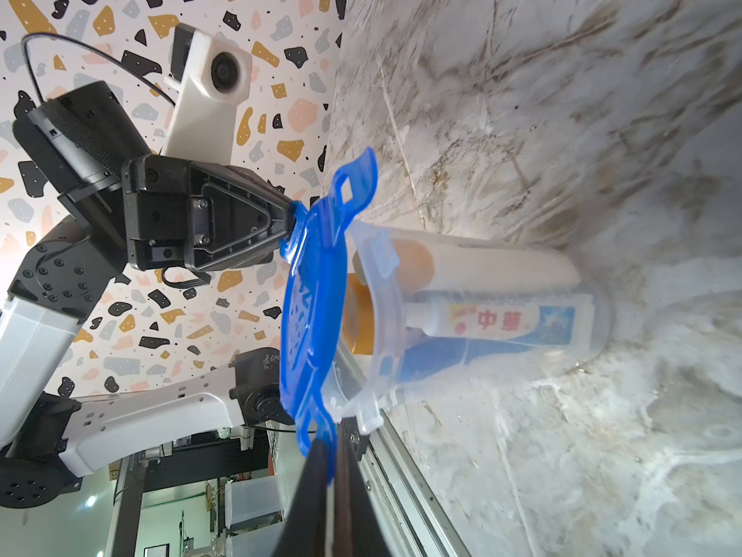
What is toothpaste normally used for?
It is used with a toothbrush to clean teeth.
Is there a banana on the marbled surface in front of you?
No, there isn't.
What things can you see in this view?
Robot arms, a clear container, a blue lid, a toothpaste tube, a marbled surface and a speckled surface.
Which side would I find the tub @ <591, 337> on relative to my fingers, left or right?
Right.
